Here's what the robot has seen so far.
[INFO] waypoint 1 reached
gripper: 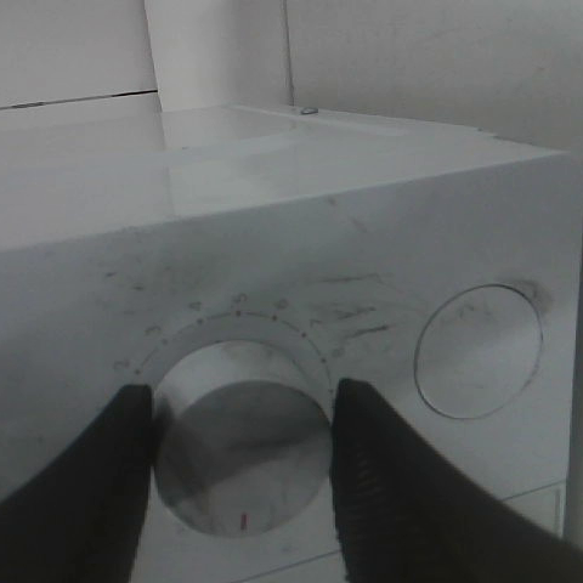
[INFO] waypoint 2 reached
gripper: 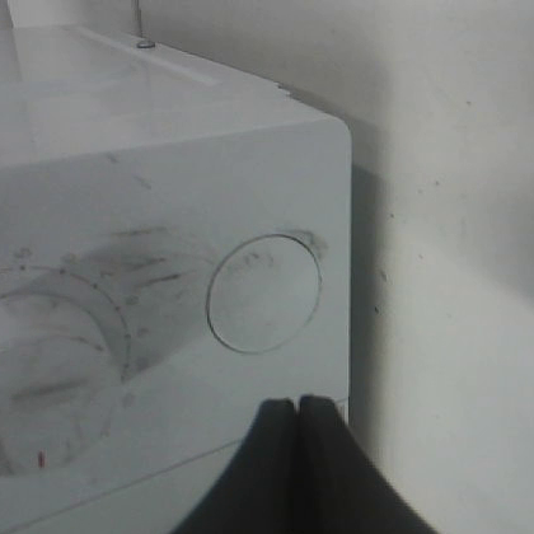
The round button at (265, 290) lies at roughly 175 mm from the camera.
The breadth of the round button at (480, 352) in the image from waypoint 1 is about 35 mm.
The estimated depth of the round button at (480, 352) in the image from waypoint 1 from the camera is 149 mm.
